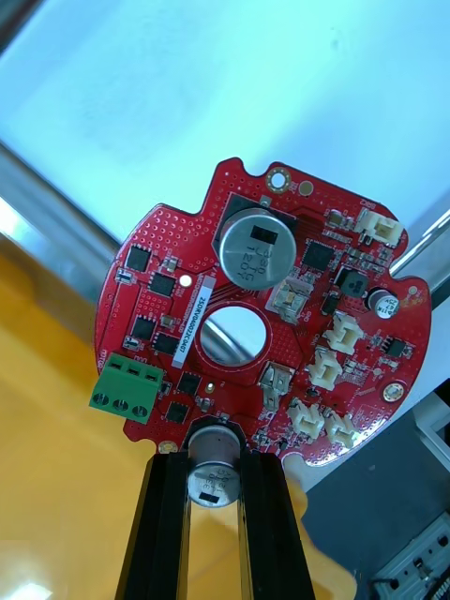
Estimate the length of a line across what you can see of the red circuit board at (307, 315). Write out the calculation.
Physical span ~ 9.6 cm
Edges: (103, 290), (428, 330)
Span in the image = sqrt((428 - 103)**2 + (330 - 290)**2) = 327 px
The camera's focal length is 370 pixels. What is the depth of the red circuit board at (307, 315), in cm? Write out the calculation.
Depth = focal length * physical span / span in the image = 370 * 9.6 / 327 = 10.9 cm
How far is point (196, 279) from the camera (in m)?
0.103
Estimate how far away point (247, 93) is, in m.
0.174
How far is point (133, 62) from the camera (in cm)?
16.2
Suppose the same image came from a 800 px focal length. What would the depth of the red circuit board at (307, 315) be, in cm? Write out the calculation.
Depth = focal length * physical span / span in the image = 800 * 9.6 / 327 = 23.5 cm
